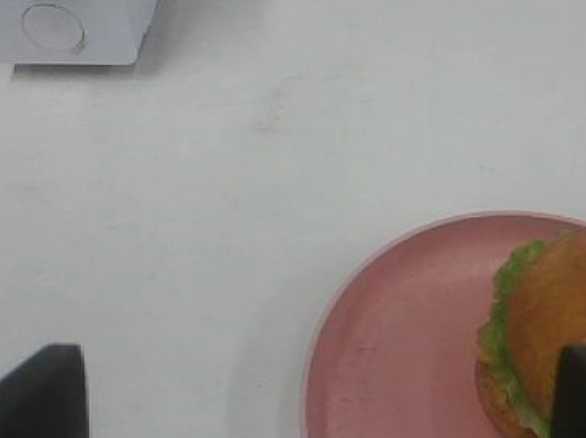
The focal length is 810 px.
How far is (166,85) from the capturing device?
530 mm

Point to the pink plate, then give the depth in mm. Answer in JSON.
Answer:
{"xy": [403, 399], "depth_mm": 376}

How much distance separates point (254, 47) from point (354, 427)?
28.6 centimetres

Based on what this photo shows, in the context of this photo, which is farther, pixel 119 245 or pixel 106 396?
pixel 119 245

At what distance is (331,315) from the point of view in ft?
1.26

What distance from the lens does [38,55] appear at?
0.52m

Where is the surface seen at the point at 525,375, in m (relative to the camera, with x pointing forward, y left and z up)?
(0.312, -0.089, -0.060)

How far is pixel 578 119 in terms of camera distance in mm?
501

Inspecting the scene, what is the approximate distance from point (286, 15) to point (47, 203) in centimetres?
21.9

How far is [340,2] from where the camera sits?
58.2 centimetres

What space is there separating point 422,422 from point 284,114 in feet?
0.73

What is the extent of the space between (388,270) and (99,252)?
0.16 metres

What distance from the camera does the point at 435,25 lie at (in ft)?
1.85

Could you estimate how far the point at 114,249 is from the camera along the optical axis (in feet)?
1.47

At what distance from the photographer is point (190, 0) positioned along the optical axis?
0.59 m

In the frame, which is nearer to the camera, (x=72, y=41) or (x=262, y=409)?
(x=262, y=409)

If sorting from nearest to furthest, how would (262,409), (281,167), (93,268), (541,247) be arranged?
(541,247) → (262,409) → (93,268) → (281,167)

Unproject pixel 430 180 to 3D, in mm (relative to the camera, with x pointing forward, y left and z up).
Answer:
(472, -81, 22)
